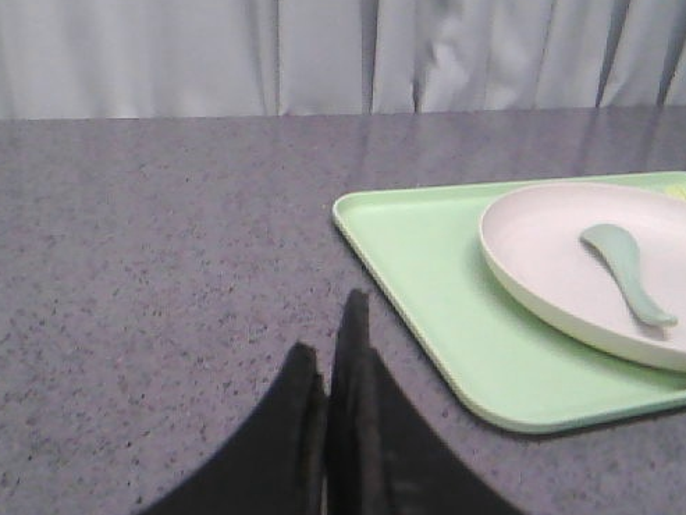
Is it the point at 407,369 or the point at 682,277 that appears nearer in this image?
the point at 407,369

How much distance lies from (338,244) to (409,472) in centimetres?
41.3

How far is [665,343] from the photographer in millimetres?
397

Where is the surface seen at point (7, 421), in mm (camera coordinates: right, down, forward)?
(-153, 75, 316)

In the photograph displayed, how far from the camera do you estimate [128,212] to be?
0.506m

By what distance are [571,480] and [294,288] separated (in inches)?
7.74

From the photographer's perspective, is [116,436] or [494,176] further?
[494,176]

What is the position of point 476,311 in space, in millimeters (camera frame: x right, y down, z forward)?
(82, 33, 419)

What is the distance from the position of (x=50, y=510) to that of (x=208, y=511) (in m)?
0.247

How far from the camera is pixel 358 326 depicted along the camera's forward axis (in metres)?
0.115

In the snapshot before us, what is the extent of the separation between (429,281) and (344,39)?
0.370 metres

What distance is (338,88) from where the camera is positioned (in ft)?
2.438

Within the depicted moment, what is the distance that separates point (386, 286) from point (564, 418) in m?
0.132

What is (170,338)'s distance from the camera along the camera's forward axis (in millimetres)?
377

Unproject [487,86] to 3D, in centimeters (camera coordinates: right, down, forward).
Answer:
(17.3, -20.4, 81.5)

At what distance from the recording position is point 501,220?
0.486 m

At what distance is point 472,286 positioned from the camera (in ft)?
1.461

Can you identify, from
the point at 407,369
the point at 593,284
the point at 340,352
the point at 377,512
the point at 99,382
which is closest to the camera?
the point at 377,512

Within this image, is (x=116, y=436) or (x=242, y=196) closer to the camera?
(x=116, y=436)

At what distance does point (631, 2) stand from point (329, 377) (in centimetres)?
68.6

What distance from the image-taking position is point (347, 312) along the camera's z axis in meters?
0.123

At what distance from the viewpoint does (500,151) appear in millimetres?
688

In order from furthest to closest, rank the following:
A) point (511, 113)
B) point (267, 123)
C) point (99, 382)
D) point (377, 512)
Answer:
point (511, 113), point (267, 123), point (99, 382), point (377, 512)
